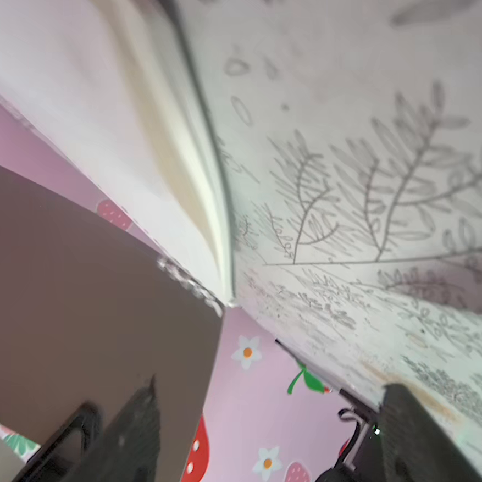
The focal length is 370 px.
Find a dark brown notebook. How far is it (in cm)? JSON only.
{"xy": [45, 314], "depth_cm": 26.6}
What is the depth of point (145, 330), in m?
0.26
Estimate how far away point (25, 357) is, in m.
0.27
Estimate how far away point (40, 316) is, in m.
0.27
